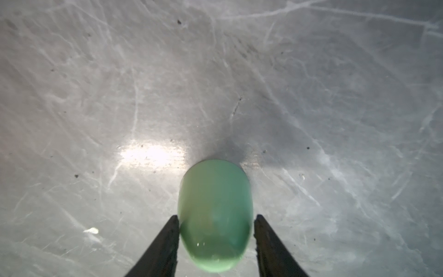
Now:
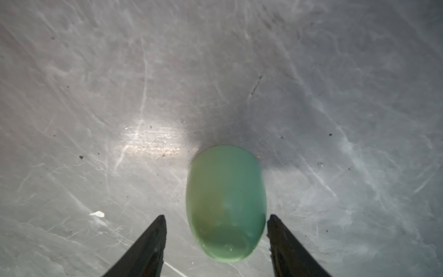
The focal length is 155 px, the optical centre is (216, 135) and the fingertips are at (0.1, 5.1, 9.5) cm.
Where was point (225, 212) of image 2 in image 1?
[213, 224]
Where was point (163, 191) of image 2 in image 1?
[155, 205]
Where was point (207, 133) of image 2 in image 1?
[195, 150]
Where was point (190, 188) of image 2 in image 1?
[181, 202]
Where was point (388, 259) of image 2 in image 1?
[377, 266]
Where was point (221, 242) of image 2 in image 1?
[209, 253]
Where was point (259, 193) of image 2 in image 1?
[246, 205]
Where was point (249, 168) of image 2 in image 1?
[236, 181]
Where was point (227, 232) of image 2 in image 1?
[216, 243]
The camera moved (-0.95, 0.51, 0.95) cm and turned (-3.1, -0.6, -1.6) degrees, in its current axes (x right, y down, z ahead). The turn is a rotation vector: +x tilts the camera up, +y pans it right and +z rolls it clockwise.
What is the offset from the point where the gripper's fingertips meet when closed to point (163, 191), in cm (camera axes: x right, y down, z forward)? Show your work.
Match in image 1: (155, 205)
Lens distortion: small
With the camera's turn undone = (155, 205) rotated by (3.1, 0.6, 1.6) degrees = (156, 193)
Disparity in x = 156 − 163 = -7 px, too small to triangulate
Estimated depth ≈ 13.3 cm
Right of the camera ≈ -4.5 cm
Down from the camera ≈ 4.4 cm
From the fingertips = (right, down, depth) − fingertips = (-4.5, 4.4, 13.3) − (0.1, 5.1, 9.5) = (-4.6, -0.7, 3.8) cm
Is that point where the fingertips would close? no
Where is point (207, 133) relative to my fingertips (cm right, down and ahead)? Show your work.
Match in image 1: (195, 150)
Lens distortion: small
With the camera's turn undone = (195, 150) rotated by (3.1, 0.6, 1.6) degrees = (196, 141)
Disparity in x = 196 − 207 = -11 px
Pixels from centre = 196 − 216 = -20 px
Depth = (focal length × move right − pixels from centre × move ahead) / disparity = (155 × (-0.95) − (-20) × 0.95) / (-11) = (-147.25 − (-19)) / (-11) = -128.25 / (-11) = 11.7 cm
Right of the camera = (x − centre x) × depth / focal length = (207 − 216) × 11.7 / 155 = -0.7 cm
Down from the camera = (y − centre y) × depth / focal length = (133 − 135) × 11.7 / 155 = -0.2 cm
From the fingertips = (right, down, depth) − fingertips = (-0.7, -0.2, 11.7) − (0.1, 5.1, 9.5) = (-0.8, -5.3, 2.2) cm
Is that point where the fingertips would close? no
